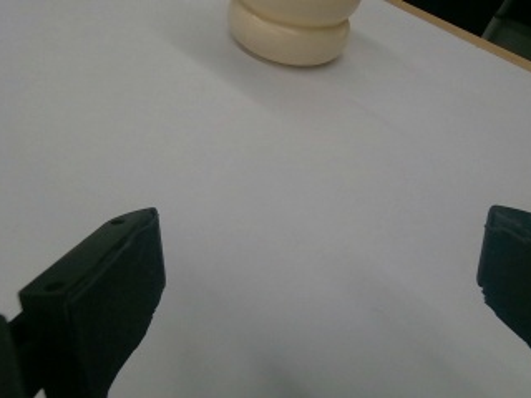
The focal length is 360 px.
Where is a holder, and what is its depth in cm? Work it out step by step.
Location: (291, 32)
Edge pixels: (231, 33), (347, 33)
Size in the image = 347 − 231 = 116 px
Actual size ≈ 9.3 cm
Distance from the camera = focal length × actual size ÷ size in the image = 360 × 9.3 ÷ 116 = 28.9 cm
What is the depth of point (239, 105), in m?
0.241
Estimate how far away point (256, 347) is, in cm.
14.0
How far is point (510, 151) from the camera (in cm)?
27.1
